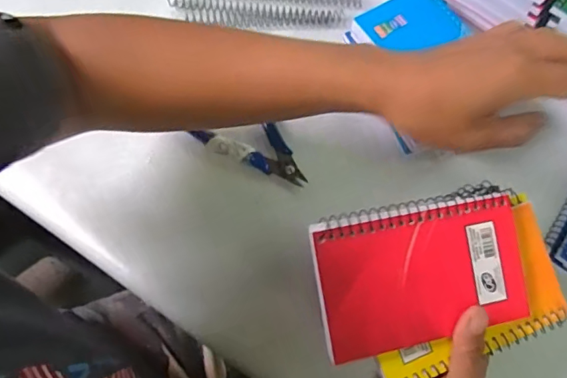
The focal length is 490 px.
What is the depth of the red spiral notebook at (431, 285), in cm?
30.0
